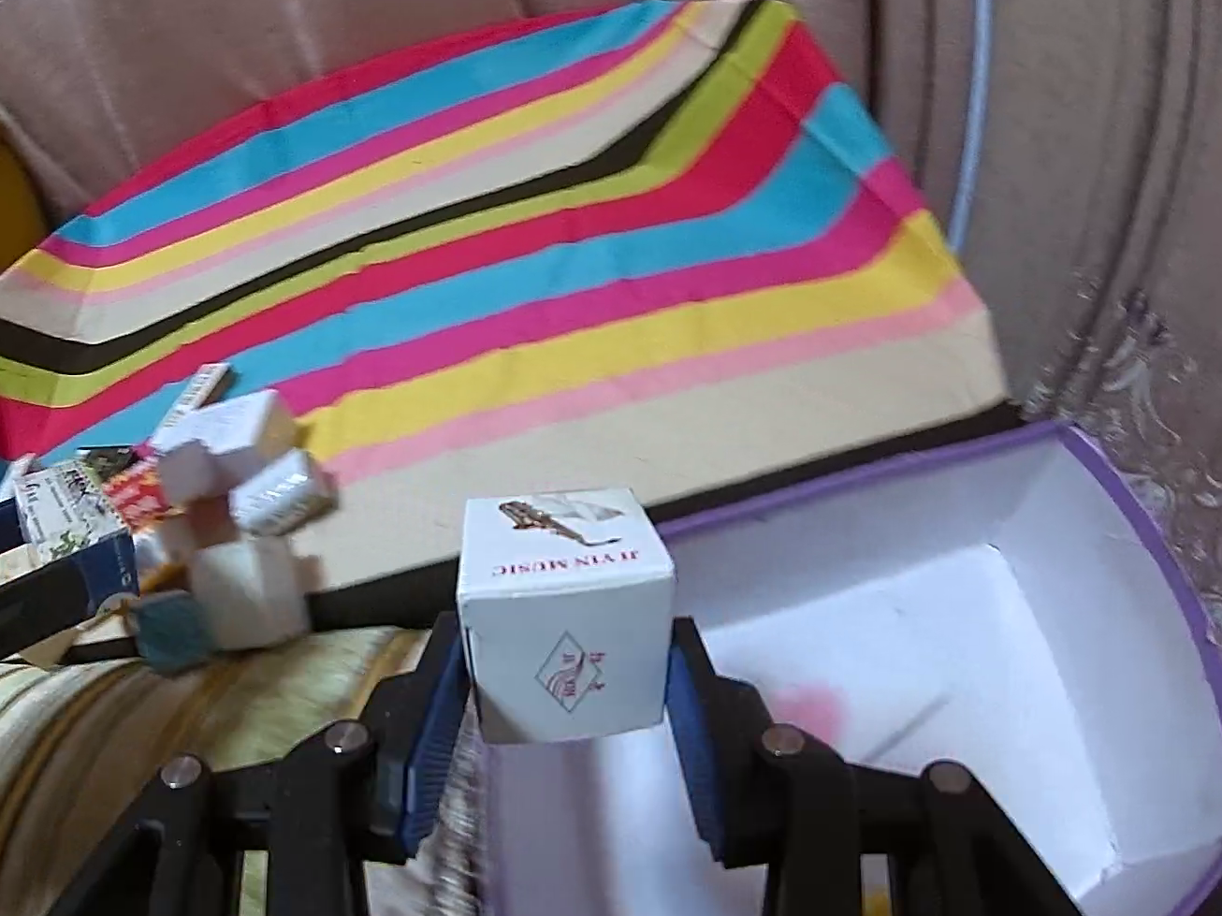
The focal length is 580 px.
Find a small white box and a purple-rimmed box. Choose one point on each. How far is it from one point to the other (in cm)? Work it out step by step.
Small white box: pixel (567, 577), depth ≈ 9.6 cm
Purple-rimmed box: pixel (982, 603), depth ≈ 26.7 cm
Offset in the image plane ≈ 25.0 cm
Depth offset = 26.7 - 9.6 = 17.1 cm
Total distance = √(offset in the image plane² + depth offset²) = √(25.0² + 17.1²) = 30.3 cm
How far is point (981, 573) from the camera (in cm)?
27.8
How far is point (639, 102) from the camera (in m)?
0.451
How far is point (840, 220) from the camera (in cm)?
31.7
